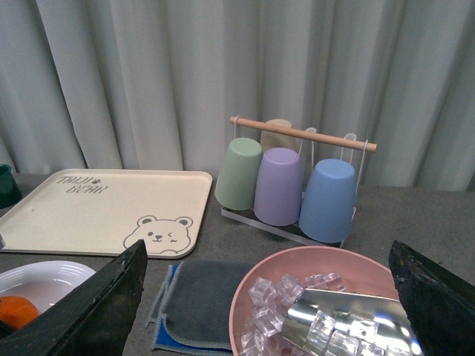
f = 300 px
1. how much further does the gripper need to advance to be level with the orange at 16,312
14 centimeters.
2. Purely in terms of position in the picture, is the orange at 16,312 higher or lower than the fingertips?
Lower.
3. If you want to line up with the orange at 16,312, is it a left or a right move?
Left.
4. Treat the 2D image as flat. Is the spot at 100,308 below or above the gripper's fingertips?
Below.
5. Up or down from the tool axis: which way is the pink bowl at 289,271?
Down.
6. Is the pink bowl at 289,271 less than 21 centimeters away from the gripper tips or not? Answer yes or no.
No.
